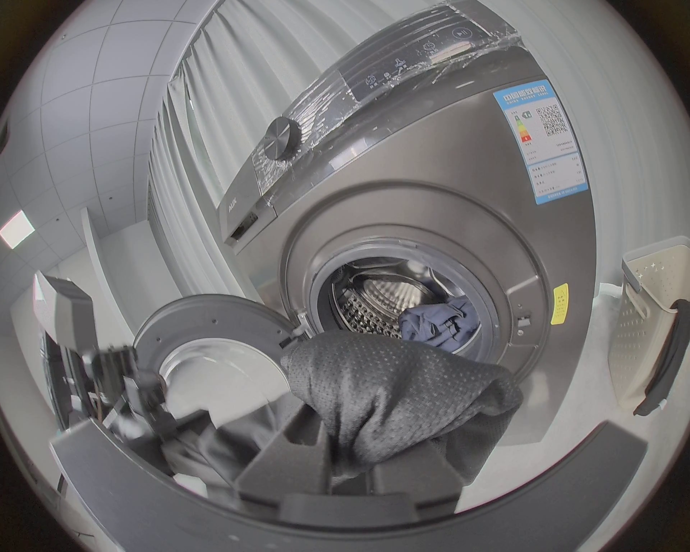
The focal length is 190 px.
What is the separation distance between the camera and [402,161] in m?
0.165

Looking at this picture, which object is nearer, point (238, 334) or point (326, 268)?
point (326, 268)

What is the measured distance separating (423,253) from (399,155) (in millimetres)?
111

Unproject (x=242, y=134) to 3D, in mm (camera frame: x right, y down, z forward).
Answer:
(-575, -793, 811)

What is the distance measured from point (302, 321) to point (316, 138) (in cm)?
33.9

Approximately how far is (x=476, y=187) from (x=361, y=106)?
13.8cm

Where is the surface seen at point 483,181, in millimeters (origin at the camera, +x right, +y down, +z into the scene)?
(129, -88, 138)

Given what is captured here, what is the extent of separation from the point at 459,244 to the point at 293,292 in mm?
303

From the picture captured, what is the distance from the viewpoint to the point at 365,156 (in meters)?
0.179

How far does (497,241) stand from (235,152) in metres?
1.278

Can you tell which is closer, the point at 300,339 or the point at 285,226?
the point at 285,226

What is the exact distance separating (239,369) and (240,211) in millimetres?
306

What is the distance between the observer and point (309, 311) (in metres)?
0.363

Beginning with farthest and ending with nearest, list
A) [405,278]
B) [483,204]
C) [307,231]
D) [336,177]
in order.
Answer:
1. [405,278]
2. [307,231]
3. [336,177]
4. [483,204]

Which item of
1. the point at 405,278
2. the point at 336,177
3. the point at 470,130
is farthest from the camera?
the point at 405,278

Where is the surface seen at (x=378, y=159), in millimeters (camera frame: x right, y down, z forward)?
(35, -122, 174)

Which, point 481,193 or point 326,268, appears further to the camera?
point 326,268

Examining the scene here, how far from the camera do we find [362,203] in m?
0.215

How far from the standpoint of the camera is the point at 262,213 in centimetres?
29.1

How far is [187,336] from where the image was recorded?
28.2cm

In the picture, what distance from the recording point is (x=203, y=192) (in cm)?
114.8

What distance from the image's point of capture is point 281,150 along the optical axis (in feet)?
0.650

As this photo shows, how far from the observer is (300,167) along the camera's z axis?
8.50 inches
